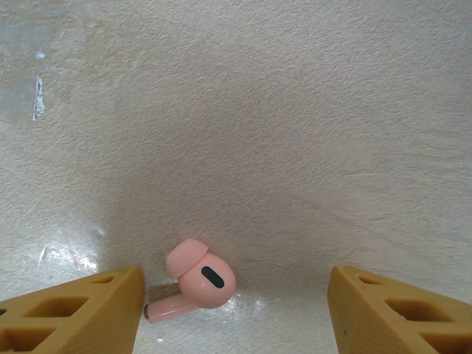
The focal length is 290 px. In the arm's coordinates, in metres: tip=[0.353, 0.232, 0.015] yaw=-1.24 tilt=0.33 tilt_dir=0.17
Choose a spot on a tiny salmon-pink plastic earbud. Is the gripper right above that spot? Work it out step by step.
Tiny salmon-pink plastic earbud: pixel (199, 279)
Going straight down, the gripper lands at: (236, 279)
Gap right in the picture ≈ -0.011 m
Gap up in the picture ≈ 0.006 m
Picture right, in the arm's axes = (cos(yaw), sin(yaw)) = (cos(-1.24), sin(-1.24)) = (0.325, -0.946)
Picture up, in the arm's axes = (-sin(yaw), cos(yaw)) = (0.946, 0.325)
Move = gap right × picture right + gap up × picture up = -0.011 × (0.325, -0.946) + 0.006 × (0.946, 0.325) = (0.002, 0.012) m
Goal = tip + move = (0.353, 0.232) + (0.002, 0.012) = (0.355, 0.244) m
Length of the move = √(0.002² + 0.012²) = 0.012 m
Lined up (within 0.02 m)? 0.012 < 0.02, so yes
